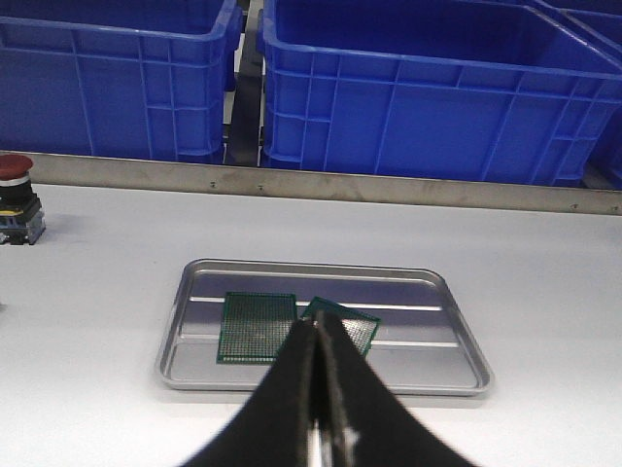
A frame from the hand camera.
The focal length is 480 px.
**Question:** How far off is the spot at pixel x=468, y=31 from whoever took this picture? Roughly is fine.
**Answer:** The spot at pixel x=468, y=31 is at a depth of 79 cm.

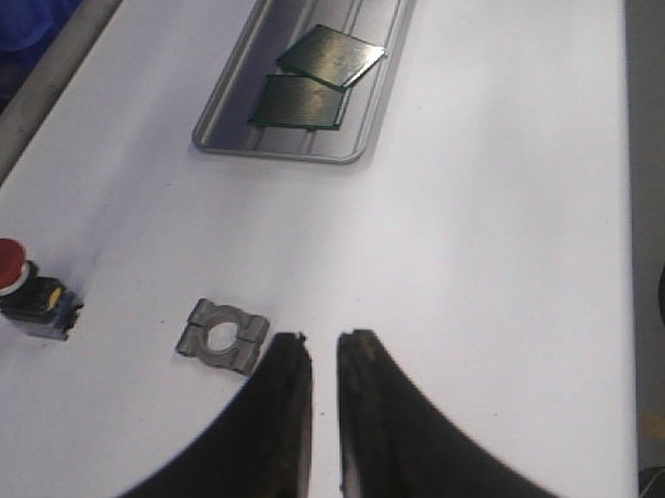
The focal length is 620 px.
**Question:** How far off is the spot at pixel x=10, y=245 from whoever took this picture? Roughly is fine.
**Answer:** The spot at pixel x=10, y=245 is at a depth of 38 cm.

